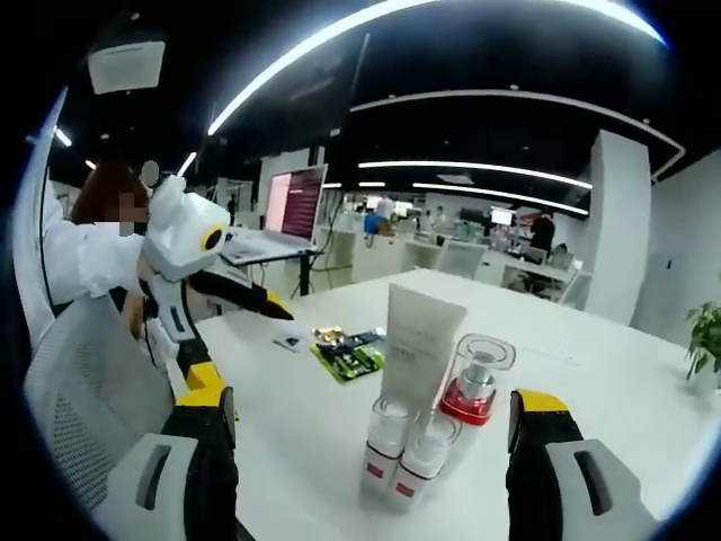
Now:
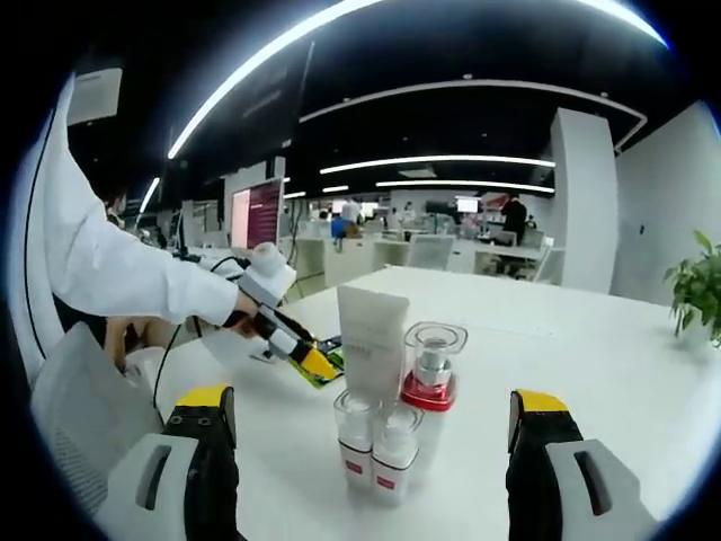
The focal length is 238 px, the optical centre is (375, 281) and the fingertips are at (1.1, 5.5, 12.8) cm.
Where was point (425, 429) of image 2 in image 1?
[459, 442]
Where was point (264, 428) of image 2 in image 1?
[279, 418]
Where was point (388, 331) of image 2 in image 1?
[437, 338]
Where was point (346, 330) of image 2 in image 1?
[393, 331]
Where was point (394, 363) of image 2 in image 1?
[437, 371]
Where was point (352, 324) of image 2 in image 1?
[400, 325]
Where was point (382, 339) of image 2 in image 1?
[429, 346]
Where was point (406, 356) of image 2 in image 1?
[452, 366]
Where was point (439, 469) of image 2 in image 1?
[458, 481]
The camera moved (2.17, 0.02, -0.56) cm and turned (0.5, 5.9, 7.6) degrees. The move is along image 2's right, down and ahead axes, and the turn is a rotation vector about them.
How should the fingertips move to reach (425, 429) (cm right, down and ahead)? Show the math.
Same point in image 1: (459, 442)
Lens distortion: too large to triangulate
Depth ≈ 13.6 cm
Right of the camera ≈ 3.4 cm
Down from the camera ≈ 10.0 cm
From the fingertips = (right, down, depth) - fingertips = (3.4, 10.0, 13.6) - (1.1, 5.5, 12.8) = (2.3, 4.5, 0.8) cm
Would the fingertips close on that exact spot? no
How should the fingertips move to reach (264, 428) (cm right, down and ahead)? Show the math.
Same point in image 1: (279, 418)
Lens distortion: too large to triangulate
Depth ≈ 23.3 cm
Right of the camera ≈ -13.8 cm
Down from the camera ≈ 18.4 cm
From the fingertips = (right, down, depth) - fingertips = (-13.8, 18.4, 23.3) - (1.1, 5.5, 12.8) = (-14.9, 12.9, 10.5) cm
Would the fingertips close on that exact spot? no
